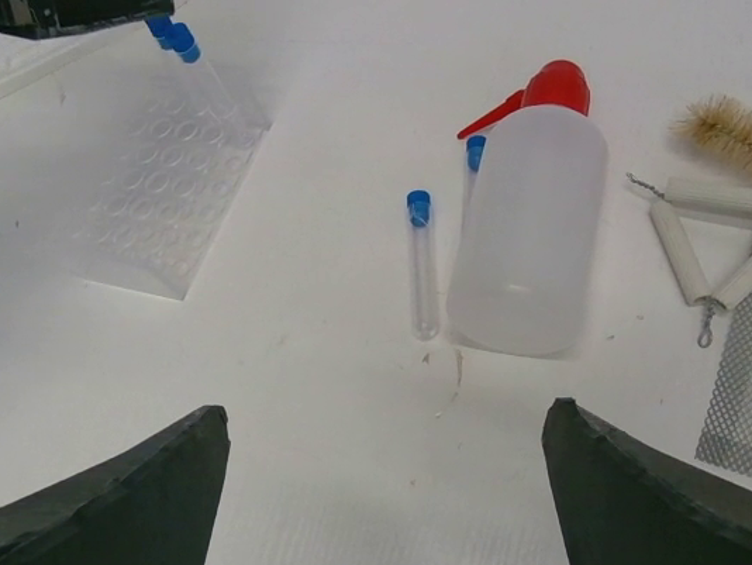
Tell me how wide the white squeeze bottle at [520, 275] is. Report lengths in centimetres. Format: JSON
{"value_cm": 5.6}
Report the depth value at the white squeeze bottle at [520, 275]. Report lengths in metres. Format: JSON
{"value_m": 0.244}
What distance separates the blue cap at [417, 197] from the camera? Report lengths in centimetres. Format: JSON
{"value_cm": 32.3}
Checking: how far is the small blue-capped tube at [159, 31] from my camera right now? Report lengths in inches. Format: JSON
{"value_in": 11.9}
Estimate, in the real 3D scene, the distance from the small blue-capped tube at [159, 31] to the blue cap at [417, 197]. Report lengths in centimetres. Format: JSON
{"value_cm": 15.3}
